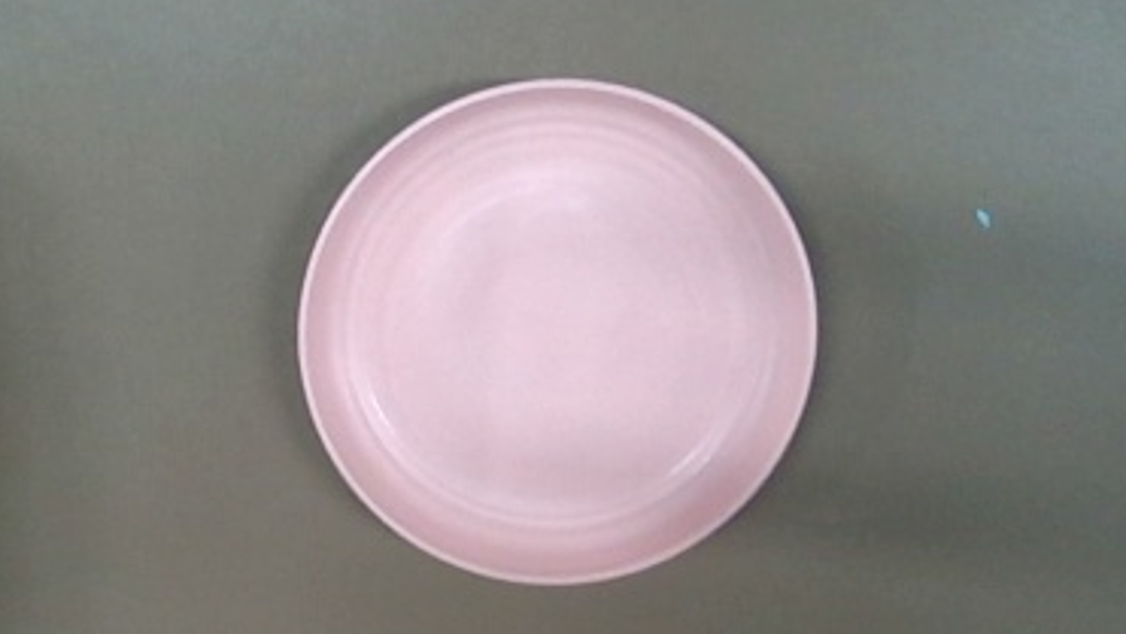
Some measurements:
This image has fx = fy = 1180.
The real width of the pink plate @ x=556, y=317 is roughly 0.20m.
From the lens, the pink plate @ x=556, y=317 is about 0.47m away.
